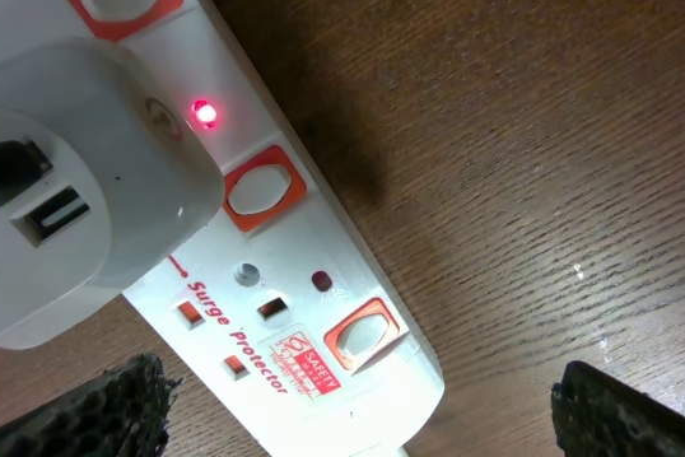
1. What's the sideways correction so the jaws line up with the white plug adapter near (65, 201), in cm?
left 5.4
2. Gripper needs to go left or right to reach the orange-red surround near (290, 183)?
left
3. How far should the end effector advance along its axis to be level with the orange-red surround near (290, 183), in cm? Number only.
3.6
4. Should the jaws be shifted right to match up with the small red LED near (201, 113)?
no
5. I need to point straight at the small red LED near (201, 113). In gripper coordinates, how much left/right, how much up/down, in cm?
left 4.1, then up 5.4
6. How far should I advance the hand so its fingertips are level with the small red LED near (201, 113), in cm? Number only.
3.4
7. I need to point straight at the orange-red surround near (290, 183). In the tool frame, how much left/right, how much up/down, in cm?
left 2.0, then up 3.5
